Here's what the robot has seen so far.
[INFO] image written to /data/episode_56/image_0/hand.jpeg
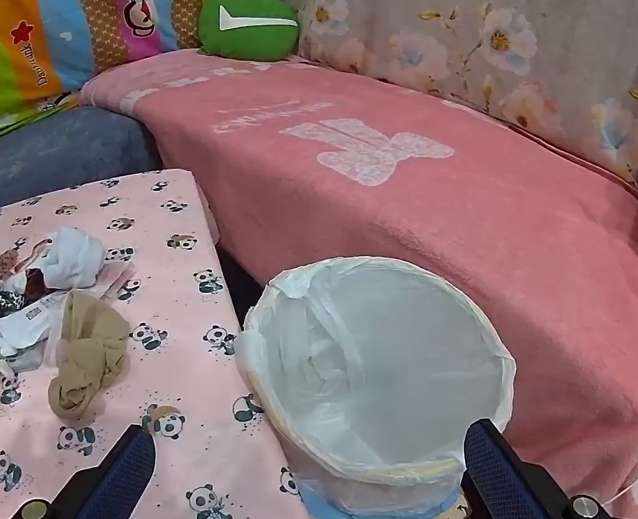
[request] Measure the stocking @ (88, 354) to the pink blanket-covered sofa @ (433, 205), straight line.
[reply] 0.420 meters
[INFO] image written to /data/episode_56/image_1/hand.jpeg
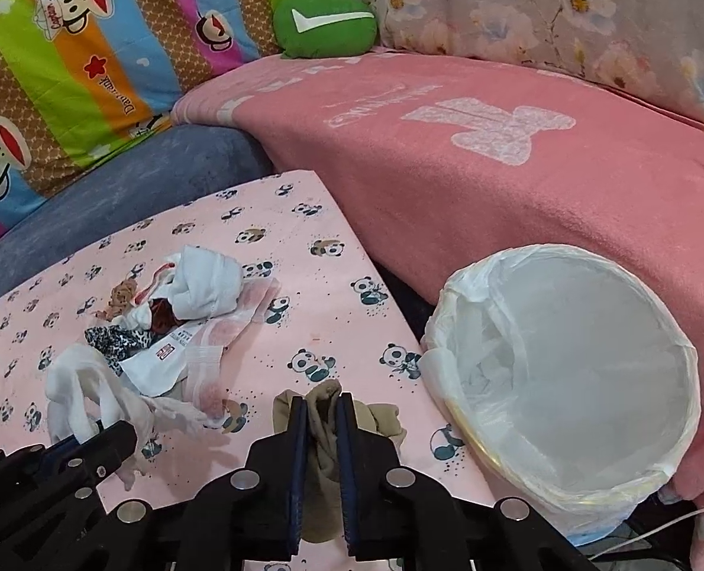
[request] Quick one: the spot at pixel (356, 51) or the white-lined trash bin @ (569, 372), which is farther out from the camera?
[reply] The spot at pixel (356, 51)
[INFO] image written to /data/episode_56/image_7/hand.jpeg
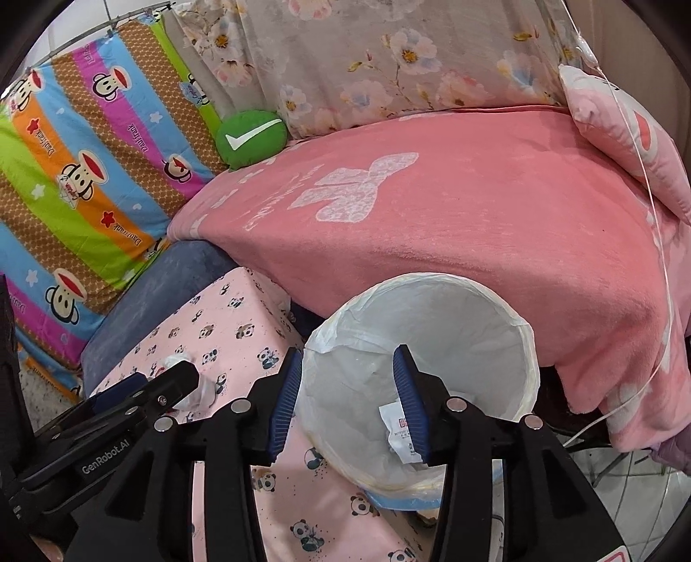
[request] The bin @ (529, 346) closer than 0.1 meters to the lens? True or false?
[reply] False
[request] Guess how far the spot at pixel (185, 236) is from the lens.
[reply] 0.860 meters
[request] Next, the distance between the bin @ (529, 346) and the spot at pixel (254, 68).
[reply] 1.312 meters
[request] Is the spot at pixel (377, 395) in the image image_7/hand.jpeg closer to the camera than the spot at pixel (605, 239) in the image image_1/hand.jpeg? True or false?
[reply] False
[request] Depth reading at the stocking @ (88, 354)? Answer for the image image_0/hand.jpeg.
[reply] 0.250 meters
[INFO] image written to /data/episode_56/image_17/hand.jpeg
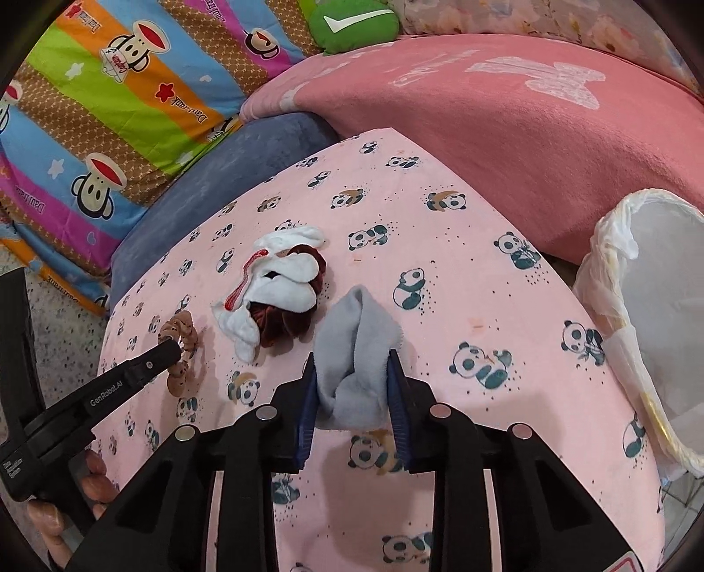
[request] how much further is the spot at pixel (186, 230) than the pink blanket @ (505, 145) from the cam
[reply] 0.214 meters
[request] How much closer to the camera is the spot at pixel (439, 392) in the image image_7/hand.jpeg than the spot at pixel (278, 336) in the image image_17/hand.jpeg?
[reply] 0.097 meters
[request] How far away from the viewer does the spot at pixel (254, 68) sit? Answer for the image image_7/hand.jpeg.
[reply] 0.809 meters
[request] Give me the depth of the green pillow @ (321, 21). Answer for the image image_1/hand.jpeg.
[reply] 0.981 meters
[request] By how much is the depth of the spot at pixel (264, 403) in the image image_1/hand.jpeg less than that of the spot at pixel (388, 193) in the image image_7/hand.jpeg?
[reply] 0.177 meters
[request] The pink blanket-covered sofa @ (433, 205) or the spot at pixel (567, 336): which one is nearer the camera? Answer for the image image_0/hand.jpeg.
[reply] The spot at pixel (567, 336)
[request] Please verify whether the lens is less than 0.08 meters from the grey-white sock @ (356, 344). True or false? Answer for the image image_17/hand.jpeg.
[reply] False
